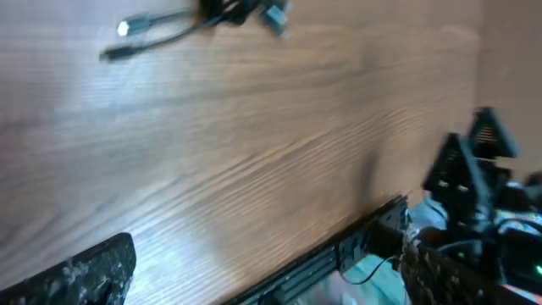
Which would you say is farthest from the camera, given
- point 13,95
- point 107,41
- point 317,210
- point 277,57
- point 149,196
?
point 317,210

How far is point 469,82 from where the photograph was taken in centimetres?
86.0

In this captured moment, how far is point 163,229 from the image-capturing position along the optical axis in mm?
334

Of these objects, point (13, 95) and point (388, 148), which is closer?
point (13, 95)

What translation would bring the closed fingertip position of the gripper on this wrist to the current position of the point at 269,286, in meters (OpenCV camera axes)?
(-0.002, 0.179, 0.340)

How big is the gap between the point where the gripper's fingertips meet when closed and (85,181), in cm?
26.7

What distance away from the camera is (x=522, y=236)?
1.137ft

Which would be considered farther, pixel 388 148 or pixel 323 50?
pixel 388 148

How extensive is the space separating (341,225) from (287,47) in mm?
349

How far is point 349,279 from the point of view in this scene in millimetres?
550

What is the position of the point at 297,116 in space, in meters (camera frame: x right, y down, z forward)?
(0.042, -0.059, 0.445)

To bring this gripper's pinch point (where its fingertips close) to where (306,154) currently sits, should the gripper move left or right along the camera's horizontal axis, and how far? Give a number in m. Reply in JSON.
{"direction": "right", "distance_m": 0.059}

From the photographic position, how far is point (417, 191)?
719 mm

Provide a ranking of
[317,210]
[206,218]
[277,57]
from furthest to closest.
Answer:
1. [317,210]
2. [277,57]
3. [206,218]

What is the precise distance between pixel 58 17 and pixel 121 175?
0.16 m

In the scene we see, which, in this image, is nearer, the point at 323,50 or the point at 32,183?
the point at 32,183

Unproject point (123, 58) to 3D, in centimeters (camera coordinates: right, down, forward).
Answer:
(-15.7, -10.0, 29.0)

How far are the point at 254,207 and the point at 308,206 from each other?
11.4 centimetres

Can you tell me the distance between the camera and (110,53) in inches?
11.13

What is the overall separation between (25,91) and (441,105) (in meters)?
0.86

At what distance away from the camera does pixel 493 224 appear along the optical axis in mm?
369

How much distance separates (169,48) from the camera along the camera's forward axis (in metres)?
0.32

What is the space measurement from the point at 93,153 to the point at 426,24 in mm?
747

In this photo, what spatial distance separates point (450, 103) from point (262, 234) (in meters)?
0.70

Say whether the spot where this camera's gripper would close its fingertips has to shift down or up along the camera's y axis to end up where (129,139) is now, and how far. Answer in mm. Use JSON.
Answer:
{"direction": "up", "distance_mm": 49}

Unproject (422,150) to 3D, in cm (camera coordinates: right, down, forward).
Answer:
(39.3, -0.7, 71.4)

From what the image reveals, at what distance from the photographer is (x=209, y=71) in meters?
0.35
